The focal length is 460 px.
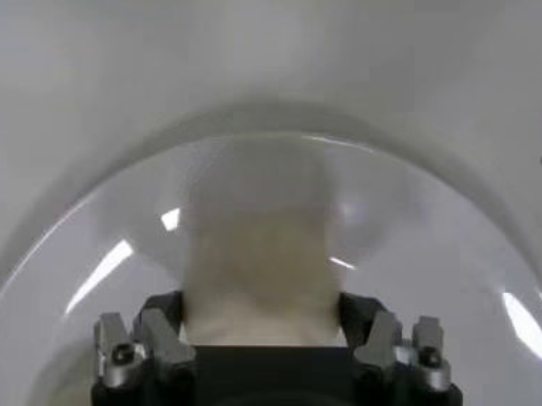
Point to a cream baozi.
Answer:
(254, 248)

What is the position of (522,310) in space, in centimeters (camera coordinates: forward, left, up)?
(25.9, -13.5, -5.8)

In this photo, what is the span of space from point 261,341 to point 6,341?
0.132 meters

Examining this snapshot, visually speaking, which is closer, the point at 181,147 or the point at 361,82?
the point at 181,147

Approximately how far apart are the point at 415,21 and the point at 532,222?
0.135 meters

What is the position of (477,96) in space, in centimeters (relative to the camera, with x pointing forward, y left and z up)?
(27.6, -12.0, 6.2)

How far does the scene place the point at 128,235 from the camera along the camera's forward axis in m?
0.237

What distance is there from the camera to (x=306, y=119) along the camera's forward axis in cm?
26.5

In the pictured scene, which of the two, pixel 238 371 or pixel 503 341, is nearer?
pixel 238 371

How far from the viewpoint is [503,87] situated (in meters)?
0.278

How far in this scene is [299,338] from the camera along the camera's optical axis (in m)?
0.269

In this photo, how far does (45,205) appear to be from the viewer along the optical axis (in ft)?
0.810

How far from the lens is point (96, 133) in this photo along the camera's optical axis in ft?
0.824

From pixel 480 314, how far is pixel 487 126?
0.107m

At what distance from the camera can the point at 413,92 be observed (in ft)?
0.893

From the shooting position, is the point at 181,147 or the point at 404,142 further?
the point at 404,142

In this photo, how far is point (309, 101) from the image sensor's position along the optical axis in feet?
0.870

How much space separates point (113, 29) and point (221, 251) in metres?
0.139
